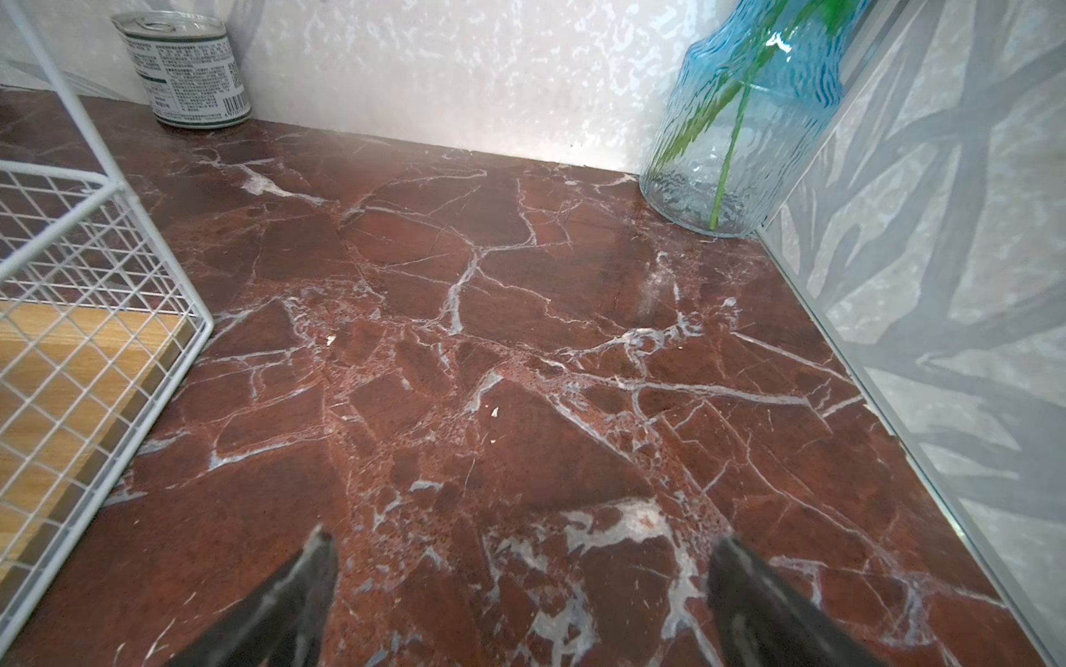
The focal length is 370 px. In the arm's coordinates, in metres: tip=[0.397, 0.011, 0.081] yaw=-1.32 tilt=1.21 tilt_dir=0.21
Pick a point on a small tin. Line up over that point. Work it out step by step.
Small tin: at (179, 49)
Going straight down, the gripper lands at: (501, 607)
Offset right in the picture ≈ -0.272 m
Offset up in the picture ≈ 0.321 m
Picture right, in the arm's axes = (cos(yaw), sin(yaw)) = (cos(-1.32), sin(-1.32)) = (0.248, -0.969)
Picture up, in the arm's axes = (-sin(yaw), cos(yaw)) = (0.969, 0.248)
Move = offset right × picture right + offset up × picture up = -0.272 × (0.248, -0.969) + 0.321 × (0.969, 0.248) = (0.244, 0.343) m
New position = tip + move = (0.397, 0.011) + (0.244, 0.343) = (0.641, 0.354) m
Length of the move = √(0.244² + 0.343²) = 0.421 m
Lined up to begin with (within 0.02 m)? 0.421 ≥ 0.02, so no
